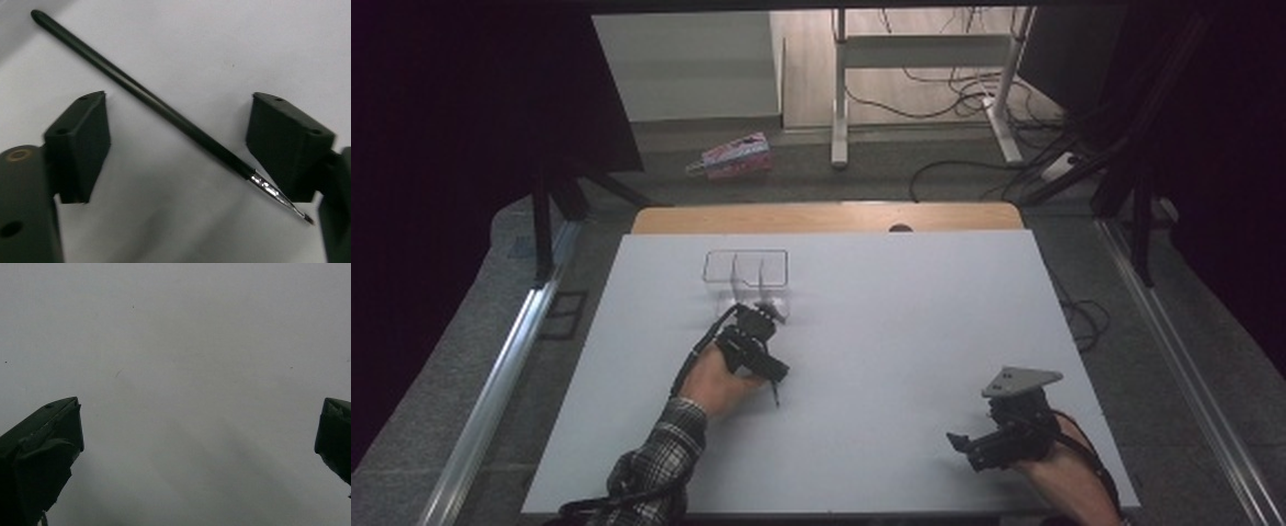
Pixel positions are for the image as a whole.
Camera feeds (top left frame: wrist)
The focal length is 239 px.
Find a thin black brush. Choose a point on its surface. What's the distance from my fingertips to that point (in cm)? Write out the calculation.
Where the fingertips would meet: at (176, 121), depth ≈ 10.8 cm
Thin black brush: at (152, 101), depth ≈ 10.3 cm
Forward = object depth - fingertip depth = 10.3 - 10.8 = -0.5 cm
Right of the fingertips ≈ -1.0 cm
Down from the fingertips ≈ -0.8 cm
Straight-line distance = sqrt(forward^2 + right^2 + down^2) = sqrt((-0.5)^2 + (-1.0)^2 + (-0.8)^2) = 1.4 cm
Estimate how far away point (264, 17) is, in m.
0.105
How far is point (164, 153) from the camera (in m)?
0.105
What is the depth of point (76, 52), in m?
0.102
